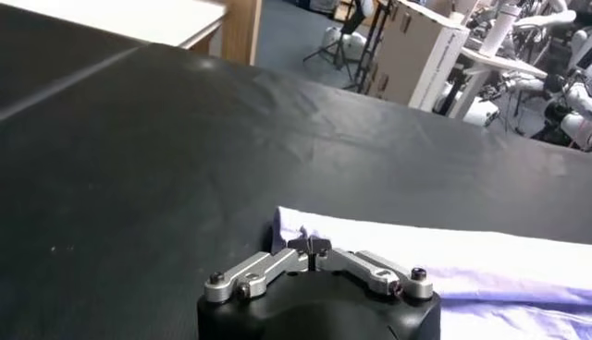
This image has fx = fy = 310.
Question: What's the camera's distance to pixel (21, 79), in inches?
Answer: I'd say 14.9 inches.

Question: Pick the farther one: pixel (287, 14) or pixel (489, 228).
Answer: Pixel (287, 14) is deeper.

Question: How far does the camera sit from pixel (278, 59), in inches?
Answer: That's 124.6 inches.

Question: Tell me if pixel (69, 250) is nearer to the camera than 4 inches.
Answer: no

Question: which is nearer, pixel (140, 77) or pixel (401, 258)
Answer: Pixel (401, 258) is closer.

Question: In three-dimensional space, how far apart are pixel (21, 79) and pixel (140, 77), in inches?
Answer: Around 5.4 inches, point to point.

